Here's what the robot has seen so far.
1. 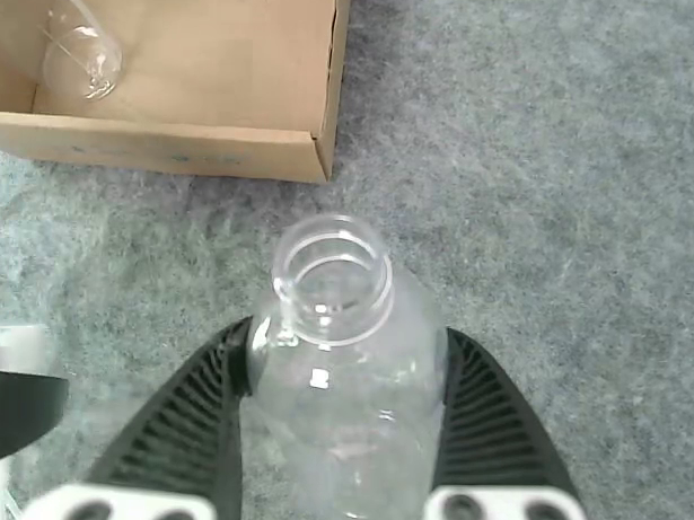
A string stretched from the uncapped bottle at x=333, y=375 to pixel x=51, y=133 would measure 168 millimetres.
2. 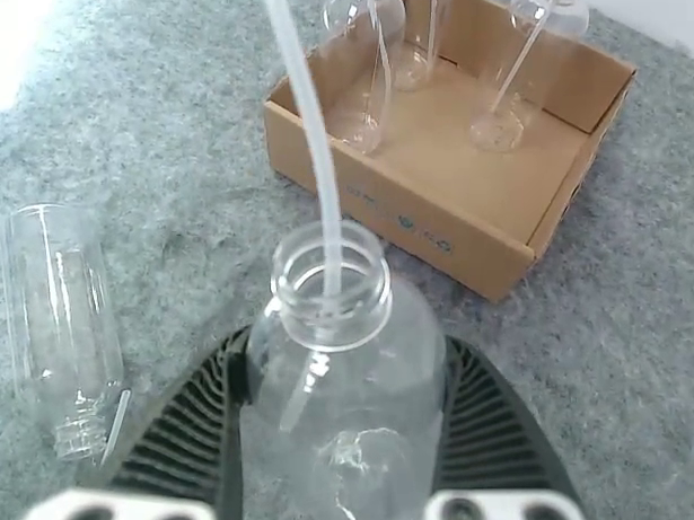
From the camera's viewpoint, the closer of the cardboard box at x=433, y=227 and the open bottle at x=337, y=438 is the open bottle.
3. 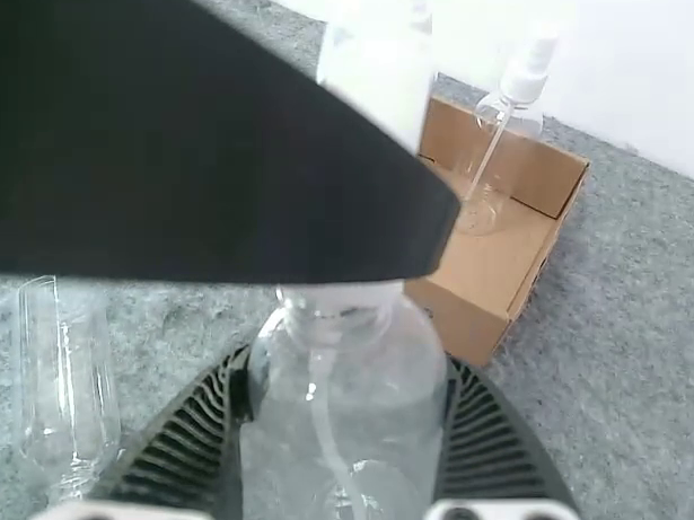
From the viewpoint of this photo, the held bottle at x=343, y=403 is 107 millimetres away.
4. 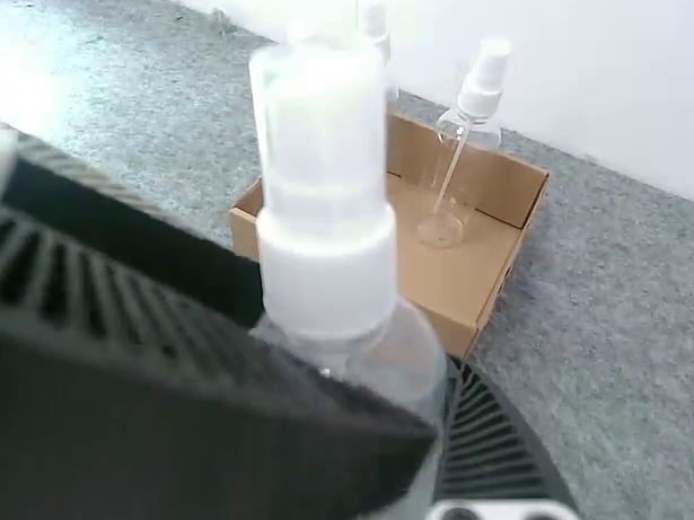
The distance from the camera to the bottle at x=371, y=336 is 96 millimetres.
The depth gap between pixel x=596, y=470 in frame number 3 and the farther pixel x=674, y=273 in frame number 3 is 84 millimetres.
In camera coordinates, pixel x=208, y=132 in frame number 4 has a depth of 421 millimetres.
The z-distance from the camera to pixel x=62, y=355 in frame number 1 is 236 millimetres.
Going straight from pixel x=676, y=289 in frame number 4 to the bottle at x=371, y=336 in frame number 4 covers 327 millimetres.
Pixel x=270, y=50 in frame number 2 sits 355 millimetres from the camera.
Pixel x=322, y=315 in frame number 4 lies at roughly 86 millimetres from the camera.
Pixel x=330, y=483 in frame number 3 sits 114 millimetres from the camera.
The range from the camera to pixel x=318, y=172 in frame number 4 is 75 millimetres.
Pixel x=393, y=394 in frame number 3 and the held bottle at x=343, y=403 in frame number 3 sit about 11 millimetres from each other.
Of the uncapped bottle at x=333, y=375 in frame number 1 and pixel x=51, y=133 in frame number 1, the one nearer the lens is the uncapped bottle at x=333, y=375 in frame number 1.
